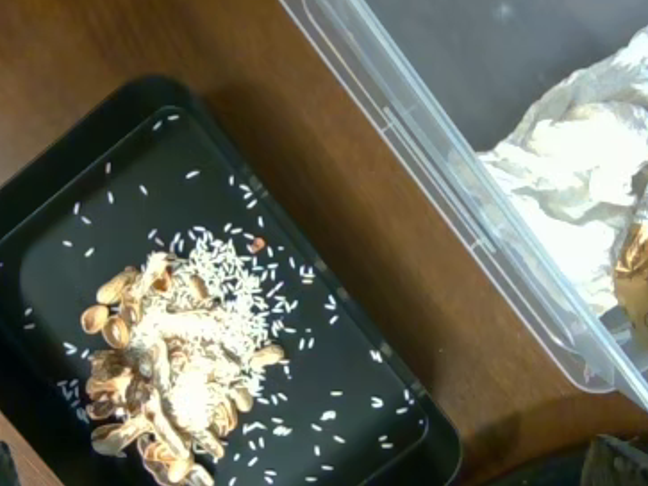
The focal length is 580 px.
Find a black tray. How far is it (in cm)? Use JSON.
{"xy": [147, 172], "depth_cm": 33.3}
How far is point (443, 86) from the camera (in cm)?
32.7
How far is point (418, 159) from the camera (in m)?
0.333
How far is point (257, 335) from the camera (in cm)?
34.1
